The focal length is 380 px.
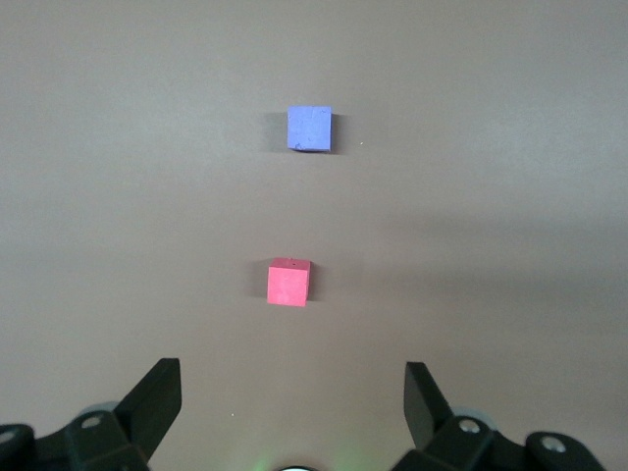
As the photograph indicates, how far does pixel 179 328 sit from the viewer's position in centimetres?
66.8

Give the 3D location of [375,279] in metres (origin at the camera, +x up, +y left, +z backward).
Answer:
(-0.066, -0.097, -0.636)

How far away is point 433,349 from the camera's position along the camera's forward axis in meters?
0.655

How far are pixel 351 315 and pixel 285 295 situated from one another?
0.132 m

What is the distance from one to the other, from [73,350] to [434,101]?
0.755m

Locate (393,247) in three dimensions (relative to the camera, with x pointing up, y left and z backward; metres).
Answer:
(-0.013, -0.126, -0.625)

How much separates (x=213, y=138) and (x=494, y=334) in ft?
1.866

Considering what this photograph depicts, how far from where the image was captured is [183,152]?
0.611m

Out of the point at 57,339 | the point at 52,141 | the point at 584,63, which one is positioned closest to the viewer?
the point at 584,63

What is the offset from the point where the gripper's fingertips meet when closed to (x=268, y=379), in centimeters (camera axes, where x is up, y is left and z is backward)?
(-18.7, 7.7, -51.4)

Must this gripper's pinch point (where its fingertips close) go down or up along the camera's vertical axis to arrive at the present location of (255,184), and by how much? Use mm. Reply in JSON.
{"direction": "up", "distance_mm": 151}

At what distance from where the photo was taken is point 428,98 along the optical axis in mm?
580

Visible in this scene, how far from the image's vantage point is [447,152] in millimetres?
594

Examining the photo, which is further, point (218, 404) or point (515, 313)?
point (218, 404)

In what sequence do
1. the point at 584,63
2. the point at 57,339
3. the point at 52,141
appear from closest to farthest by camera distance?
the point at 584,63 < the point at 52,141 < the point at 57,339

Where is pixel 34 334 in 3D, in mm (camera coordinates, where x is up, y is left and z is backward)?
(-171, 510, -681)

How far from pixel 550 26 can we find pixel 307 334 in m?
0.608

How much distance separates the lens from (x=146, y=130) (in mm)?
607

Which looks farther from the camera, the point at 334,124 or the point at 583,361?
the point at 583,361

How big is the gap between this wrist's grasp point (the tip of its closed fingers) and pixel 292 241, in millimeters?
471

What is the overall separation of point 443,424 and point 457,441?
0.55 inches

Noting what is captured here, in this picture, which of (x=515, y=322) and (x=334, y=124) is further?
(x=515, y=322)

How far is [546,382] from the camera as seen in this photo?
2.155 ft

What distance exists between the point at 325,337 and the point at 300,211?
0.728 ft

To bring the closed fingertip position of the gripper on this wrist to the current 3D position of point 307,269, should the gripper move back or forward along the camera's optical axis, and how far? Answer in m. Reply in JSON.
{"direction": "forward", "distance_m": 0.427}

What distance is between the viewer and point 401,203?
61.2 centimetres

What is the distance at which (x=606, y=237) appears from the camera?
1.991ft
